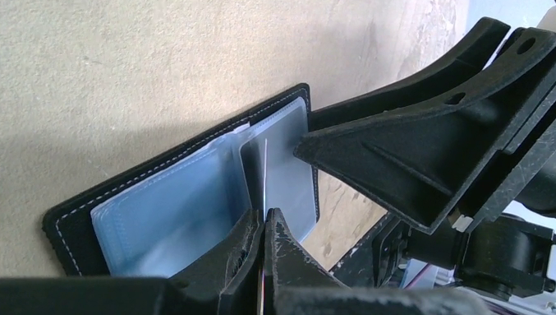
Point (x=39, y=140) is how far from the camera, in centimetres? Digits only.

10.9

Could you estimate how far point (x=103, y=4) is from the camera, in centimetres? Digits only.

11.7

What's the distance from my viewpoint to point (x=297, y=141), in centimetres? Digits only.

20.7

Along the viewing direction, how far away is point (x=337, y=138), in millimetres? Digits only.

180

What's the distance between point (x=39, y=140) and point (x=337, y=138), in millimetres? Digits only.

126

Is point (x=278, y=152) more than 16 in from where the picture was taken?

No

